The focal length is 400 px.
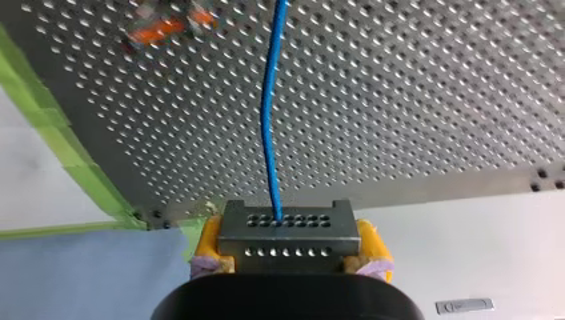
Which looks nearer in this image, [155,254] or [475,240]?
[155,254]

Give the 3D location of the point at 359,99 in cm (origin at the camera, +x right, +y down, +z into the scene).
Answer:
(7.4, -7.1, 39.3)

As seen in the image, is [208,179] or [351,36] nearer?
[351,36]

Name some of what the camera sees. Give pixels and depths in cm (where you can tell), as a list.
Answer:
- blue cable (268,114)
- metal connector (287,235): 12.6 cm

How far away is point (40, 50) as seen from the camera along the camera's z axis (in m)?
0.354

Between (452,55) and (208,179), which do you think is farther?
(208,179)

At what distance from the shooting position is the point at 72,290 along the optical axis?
29.64 inches

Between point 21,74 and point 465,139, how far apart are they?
17.71 inches

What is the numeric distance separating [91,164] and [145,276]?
13.92 inches

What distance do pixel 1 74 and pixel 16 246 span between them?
0.433 meters

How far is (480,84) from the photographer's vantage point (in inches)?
14.94

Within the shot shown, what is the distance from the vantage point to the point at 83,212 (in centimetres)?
56.3

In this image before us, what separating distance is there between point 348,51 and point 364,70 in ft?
0.093

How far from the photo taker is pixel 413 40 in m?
0.348

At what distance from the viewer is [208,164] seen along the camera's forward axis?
18.64 inches

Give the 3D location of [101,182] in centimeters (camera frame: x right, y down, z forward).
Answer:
(-22.7, 1.3, 50.2)

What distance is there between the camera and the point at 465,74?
1.216 ft

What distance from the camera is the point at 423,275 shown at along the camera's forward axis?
91.4 cm
